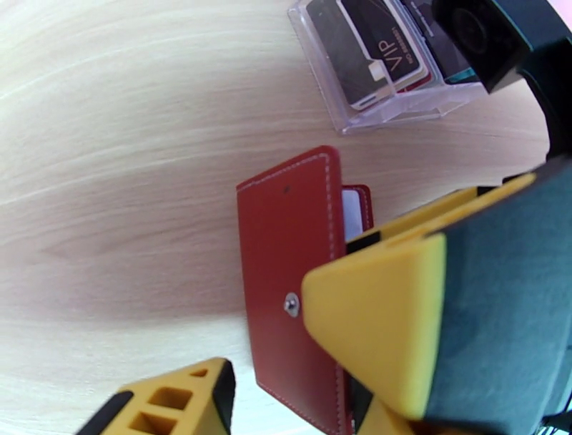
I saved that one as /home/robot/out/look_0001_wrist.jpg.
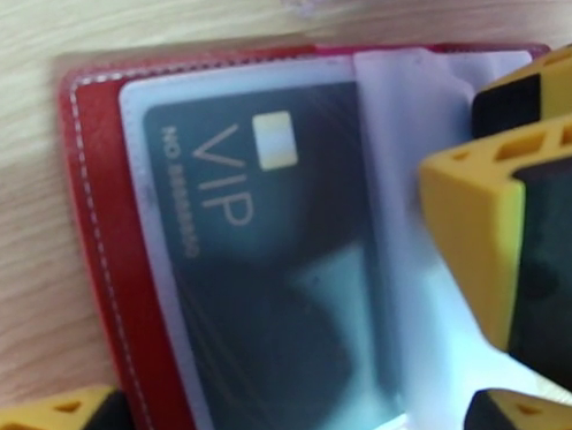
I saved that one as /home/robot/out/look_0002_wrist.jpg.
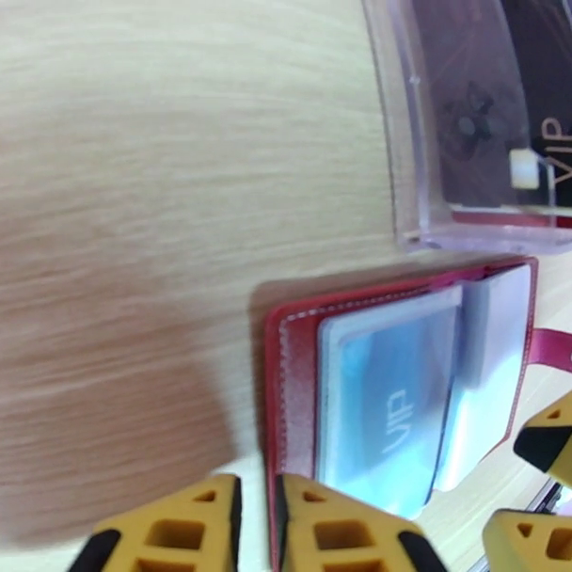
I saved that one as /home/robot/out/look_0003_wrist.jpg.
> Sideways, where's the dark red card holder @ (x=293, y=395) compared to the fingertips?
7 millimeters to the right
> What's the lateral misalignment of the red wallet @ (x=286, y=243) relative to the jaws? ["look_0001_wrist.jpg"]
3 millimeters to the left
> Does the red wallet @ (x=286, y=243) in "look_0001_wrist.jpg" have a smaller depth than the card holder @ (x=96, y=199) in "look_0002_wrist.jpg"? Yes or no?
no
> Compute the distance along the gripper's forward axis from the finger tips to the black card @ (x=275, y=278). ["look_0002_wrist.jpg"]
about 22 millimeters
